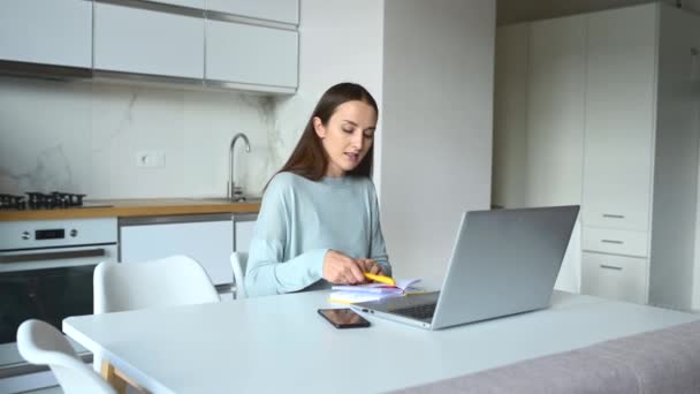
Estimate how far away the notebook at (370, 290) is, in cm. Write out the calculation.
Edges: (329, 296), (422, 288)
Actual size across the line of sight ≈ 23.0 cm
Size in the image = √((422 - 329)² + (296 - 288)²) = 93 px
Focal length ≈ 660 px
Depth = focal length × actual size / size in the image = 660 × 23.0 / 93 = 163.2 cm
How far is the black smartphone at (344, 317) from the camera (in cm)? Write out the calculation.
Edges: (317, 310), (370, 325)
Actual size across the line of sight ≈ 11.6 cm
Size in the image = √((370 - 317)² + (325 - 310)²) = 55 px
Depth = focal length × actual size / size in the image = 660 × 11.6 / 55 = 139.2 cm
